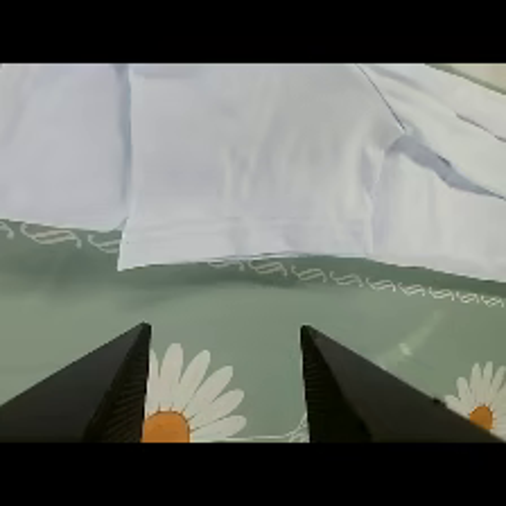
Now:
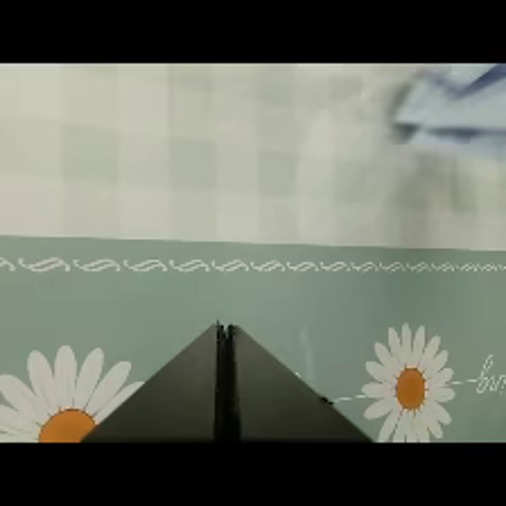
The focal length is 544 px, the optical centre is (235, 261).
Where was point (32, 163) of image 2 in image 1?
[177, 139]
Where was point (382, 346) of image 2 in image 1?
[464, 380]
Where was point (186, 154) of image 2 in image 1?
[327, 152]
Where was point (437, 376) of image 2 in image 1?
[504, 416]
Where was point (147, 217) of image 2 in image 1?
[277, 217]
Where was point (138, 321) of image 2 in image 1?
[249, 327]
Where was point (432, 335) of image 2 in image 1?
out of view
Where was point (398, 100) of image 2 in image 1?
out of view
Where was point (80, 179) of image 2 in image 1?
[220, 164]
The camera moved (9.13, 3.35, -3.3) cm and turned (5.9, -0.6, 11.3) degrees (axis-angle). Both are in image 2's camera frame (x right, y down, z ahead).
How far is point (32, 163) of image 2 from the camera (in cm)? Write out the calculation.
Match in image 1: (177, 139)
Lens distortion: small
With the camera's turn undone = (177, 139) rotated by (-5.9, 0.6, -11.3) degrees = (167, 209)
Disparity in x = 167 − 32 = 135 px
Pixels from centre = 167 − 235 = -68 px
Depth = (focal length × move right − pixels from centre × move ahead) ÷ disparity = (544 × 9.13 − (-68) × (-3.3)) ÷ 135 = (4966.72 − 224.4) ÷ 135 = 4742.32 ÷ 135 = 35.1 cm
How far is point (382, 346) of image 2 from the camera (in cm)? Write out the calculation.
Match in image 1: (464, 380)
Lens distortion: small
With the camera's turn undone = (464, 380) rotated by (-5.9, 0.6, -11.3) degrees = (501, 391)
Disparity in x = 501 − 382 = 119 px
Pixels from centre = 501 − 235 = 266 px
Depth = (focal length × move right − pixels from centre × move ahead) ÷ disparity = (544 × 9.13 − 266 × (-3.3)) ÷ 119 = (4966.72 − (-877.8)) ÷ 119 = 5844.52 ÷ 119 = 49.1 cm
